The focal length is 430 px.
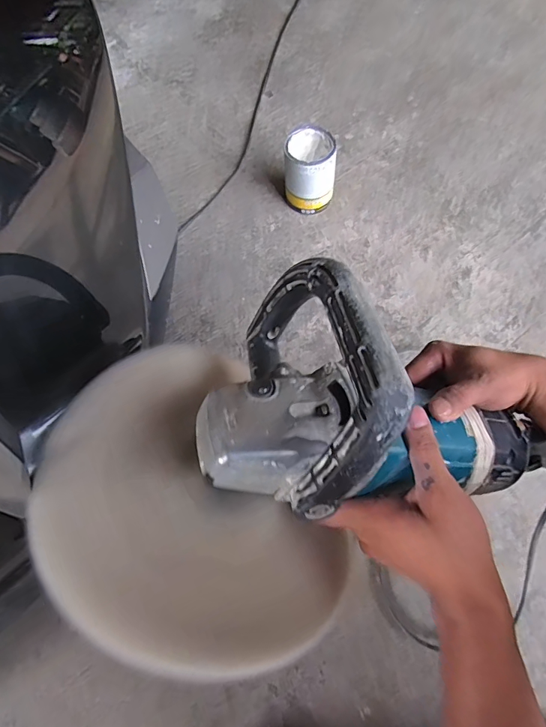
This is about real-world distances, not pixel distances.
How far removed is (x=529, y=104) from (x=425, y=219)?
0.405 metres

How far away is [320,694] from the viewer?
572 millimetres

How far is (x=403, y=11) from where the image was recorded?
1114 mm

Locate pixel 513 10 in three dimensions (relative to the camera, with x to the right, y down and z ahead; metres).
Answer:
(0.601, -0.884, 1.076)

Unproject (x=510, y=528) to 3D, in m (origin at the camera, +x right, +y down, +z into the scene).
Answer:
(0.355, 0.247, 0.644)

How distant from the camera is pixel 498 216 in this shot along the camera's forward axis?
2.850ft

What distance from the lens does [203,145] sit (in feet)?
3.236

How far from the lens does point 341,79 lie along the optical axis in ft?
3.453

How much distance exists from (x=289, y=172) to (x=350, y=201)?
153mm

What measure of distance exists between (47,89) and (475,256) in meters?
0.751

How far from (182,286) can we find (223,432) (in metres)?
0.621

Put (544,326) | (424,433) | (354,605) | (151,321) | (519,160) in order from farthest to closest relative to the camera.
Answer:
(519,160), (544,326), (354,605), (151,321), (424,433)

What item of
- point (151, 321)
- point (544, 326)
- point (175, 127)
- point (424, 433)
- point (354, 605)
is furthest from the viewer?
point (175, 127)

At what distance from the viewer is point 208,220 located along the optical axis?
906mm

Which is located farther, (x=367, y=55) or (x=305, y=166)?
(x=367, y=55)

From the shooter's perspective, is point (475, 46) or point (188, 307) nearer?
point (188, 307)

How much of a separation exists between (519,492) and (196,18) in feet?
4.533

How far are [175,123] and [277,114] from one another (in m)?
0.245

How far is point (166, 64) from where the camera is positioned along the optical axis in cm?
110.6

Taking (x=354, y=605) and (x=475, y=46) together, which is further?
(x=475, y=46)

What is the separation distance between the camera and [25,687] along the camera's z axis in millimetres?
584

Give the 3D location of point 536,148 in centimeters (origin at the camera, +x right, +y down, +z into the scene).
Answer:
(56.8, -46.4, 92.8)

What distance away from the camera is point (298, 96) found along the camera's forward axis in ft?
3.402
